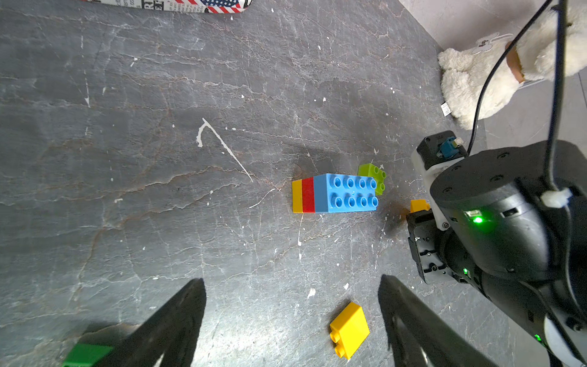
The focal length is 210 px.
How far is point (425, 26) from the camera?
1.604 ft

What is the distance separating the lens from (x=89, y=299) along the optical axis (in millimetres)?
131

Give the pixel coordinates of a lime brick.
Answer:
(374, 173)

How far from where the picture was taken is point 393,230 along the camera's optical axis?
308 mm

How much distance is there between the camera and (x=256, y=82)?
0.218 metres

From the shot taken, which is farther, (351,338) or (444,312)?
(444,312)

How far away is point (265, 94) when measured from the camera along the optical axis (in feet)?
0.727

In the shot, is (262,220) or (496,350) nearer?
(262,220)

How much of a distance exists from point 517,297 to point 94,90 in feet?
1.039

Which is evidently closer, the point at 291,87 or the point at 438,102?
the point at 291,87

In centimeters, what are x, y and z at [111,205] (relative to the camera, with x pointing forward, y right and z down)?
(14.2, -12.6, 2.0)

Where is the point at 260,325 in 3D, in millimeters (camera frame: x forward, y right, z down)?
(185, -30, 127)

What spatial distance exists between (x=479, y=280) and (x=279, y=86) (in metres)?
0.248

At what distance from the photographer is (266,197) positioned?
0.206m

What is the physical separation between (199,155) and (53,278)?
0.113m

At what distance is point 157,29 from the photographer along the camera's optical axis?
0.571 ft

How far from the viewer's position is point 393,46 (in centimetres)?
38.6

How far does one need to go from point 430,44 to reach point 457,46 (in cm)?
11.7
